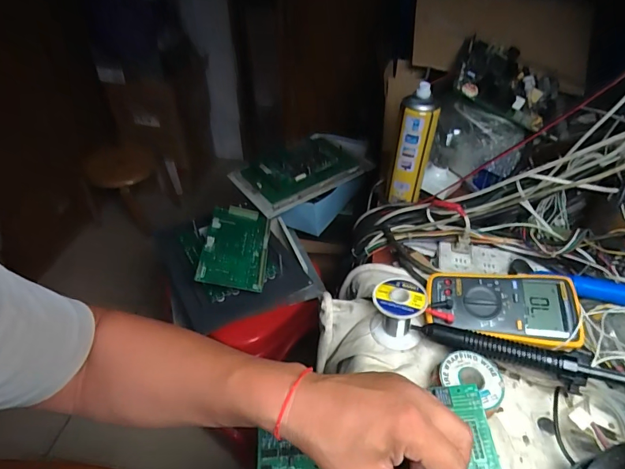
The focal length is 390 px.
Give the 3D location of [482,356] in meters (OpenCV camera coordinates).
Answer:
(0.196, 0.140, 0.440)

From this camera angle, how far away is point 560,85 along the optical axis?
814 mm

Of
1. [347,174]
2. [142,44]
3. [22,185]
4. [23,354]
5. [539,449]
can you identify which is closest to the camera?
[23,354]

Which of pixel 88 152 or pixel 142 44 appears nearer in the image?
pixel 142 44

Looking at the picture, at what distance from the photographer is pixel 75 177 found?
1.423m

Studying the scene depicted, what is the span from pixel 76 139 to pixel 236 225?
996 millimetres

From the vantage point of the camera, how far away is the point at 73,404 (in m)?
0.328

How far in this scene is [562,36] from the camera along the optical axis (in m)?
0.806

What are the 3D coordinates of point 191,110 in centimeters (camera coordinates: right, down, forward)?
(-44.8, -45.9, 144.6)

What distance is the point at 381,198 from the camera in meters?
0.747

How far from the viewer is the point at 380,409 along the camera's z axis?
0.259 meters

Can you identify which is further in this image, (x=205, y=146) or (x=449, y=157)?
(x=205, y=146)

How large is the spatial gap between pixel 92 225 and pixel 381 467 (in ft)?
5.322

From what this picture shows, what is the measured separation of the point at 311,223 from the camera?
882 millimetres

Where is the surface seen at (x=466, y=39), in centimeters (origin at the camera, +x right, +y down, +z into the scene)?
(32.9, -41.5, 81.6)

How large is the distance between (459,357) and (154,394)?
31.9 centimetres

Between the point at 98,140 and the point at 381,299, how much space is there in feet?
4.567

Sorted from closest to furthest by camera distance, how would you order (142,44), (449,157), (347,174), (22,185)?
(449,157) → (347,174) → (142,44) → (22,185)

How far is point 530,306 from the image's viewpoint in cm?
47.4

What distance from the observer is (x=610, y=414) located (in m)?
0.415

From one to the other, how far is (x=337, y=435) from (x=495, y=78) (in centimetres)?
73.8

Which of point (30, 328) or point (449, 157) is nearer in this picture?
point (30, 328)

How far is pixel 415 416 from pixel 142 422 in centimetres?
22.9
